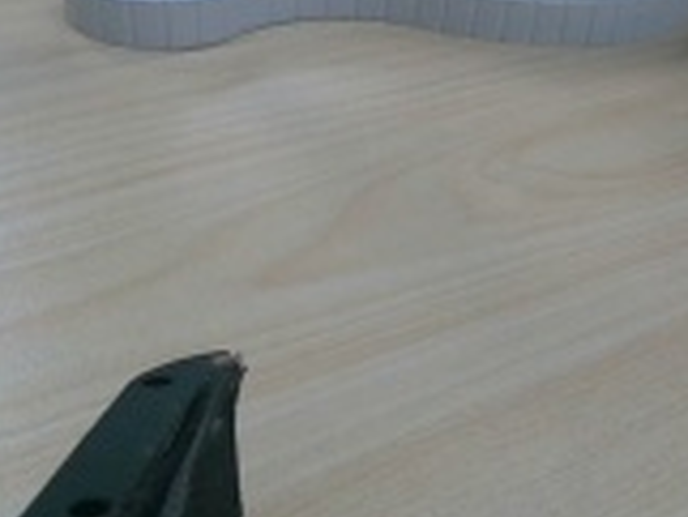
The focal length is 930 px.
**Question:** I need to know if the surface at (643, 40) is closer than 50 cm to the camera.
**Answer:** Yes

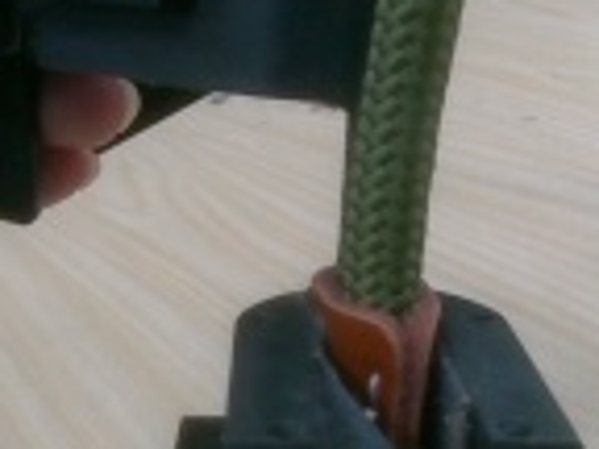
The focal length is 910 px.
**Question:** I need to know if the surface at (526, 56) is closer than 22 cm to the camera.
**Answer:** No

